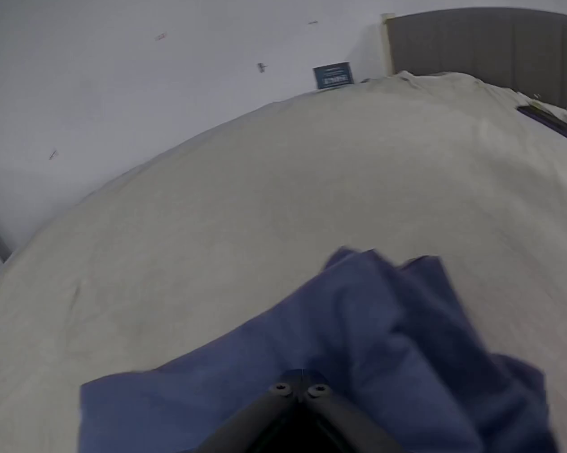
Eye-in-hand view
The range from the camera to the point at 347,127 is 0.450 m.
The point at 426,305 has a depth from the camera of 0.116 m.
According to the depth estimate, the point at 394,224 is 0.212 m from the camera.
